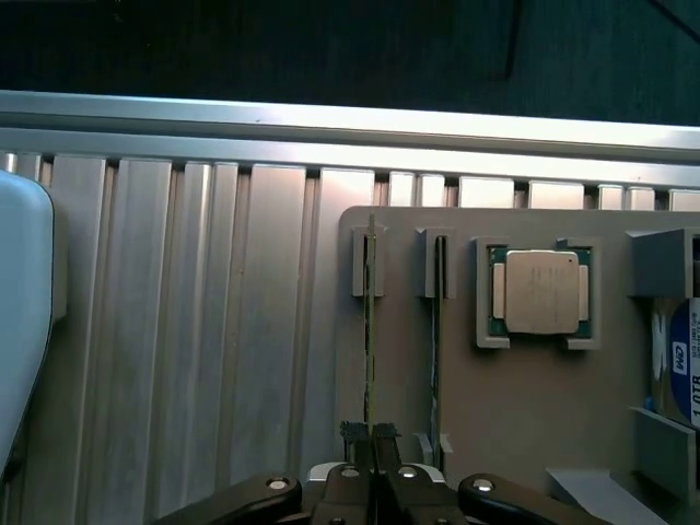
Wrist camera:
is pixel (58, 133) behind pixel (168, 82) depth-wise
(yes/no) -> No
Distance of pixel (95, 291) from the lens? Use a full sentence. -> The depth of pixel (95, 291) is 24.9 cm.
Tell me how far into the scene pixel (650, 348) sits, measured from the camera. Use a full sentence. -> The distance between the camera and pixel (650, 348) comes out to 23.2 cm.
